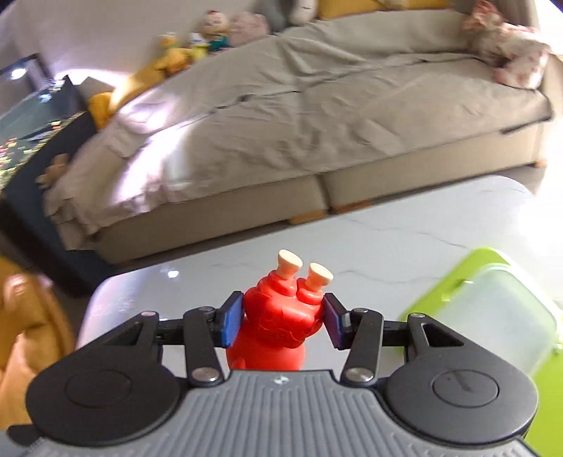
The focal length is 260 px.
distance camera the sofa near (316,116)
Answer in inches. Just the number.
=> 31.6
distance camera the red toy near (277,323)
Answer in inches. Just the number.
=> 4.6
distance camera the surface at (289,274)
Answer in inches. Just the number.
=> 5.0
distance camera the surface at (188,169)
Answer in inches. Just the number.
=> 35.2
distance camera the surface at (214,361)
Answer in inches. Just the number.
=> 2.4
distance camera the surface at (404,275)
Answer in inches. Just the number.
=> 15.2
